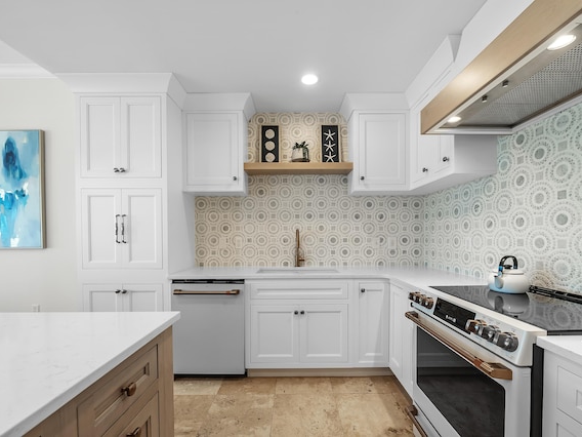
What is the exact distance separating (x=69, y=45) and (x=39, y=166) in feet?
4.23

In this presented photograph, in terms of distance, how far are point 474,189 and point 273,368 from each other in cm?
214

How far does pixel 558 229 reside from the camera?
1575 mm

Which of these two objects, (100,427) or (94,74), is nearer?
(100,427)

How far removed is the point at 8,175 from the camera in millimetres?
2786

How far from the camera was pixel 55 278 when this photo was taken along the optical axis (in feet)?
9.49

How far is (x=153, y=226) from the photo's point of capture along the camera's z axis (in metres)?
2.50

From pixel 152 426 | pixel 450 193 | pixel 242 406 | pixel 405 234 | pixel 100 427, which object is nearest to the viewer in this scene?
pixel 100 427

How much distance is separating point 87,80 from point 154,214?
1170 mm

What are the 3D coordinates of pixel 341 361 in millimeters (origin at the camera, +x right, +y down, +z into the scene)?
(424, 1192, 2561)

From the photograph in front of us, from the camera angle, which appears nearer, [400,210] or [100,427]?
[100,427]

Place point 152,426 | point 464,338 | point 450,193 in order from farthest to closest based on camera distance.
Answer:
1. point 450,193
2. point 464,338
3. point 152,426

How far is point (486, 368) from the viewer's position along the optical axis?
1.11m

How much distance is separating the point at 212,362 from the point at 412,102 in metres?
2.77

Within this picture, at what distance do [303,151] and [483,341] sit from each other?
2199 millimetres

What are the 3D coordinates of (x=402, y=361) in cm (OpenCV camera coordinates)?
(82, 105, 225)

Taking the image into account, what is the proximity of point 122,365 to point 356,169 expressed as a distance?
2.35 m

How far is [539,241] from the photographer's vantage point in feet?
5.55

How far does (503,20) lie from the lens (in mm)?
1494

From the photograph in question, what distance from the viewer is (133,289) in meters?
2.50

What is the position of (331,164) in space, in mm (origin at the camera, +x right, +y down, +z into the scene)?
(370, -489, 2796)

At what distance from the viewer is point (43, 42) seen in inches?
79.3

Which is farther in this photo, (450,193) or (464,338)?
(450,193)
